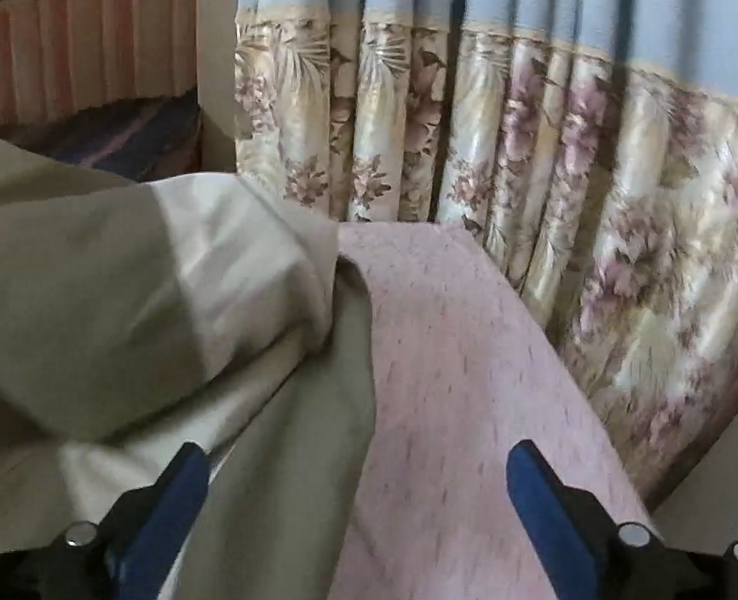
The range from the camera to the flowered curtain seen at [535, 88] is 0.425 m.
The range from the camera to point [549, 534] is 0.080 m.
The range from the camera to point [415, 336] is 0.334 m.
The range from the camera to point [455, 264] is 0.433 m.
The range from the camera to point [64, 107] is 2.454 m.
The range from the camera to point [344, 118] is 0.449 m.
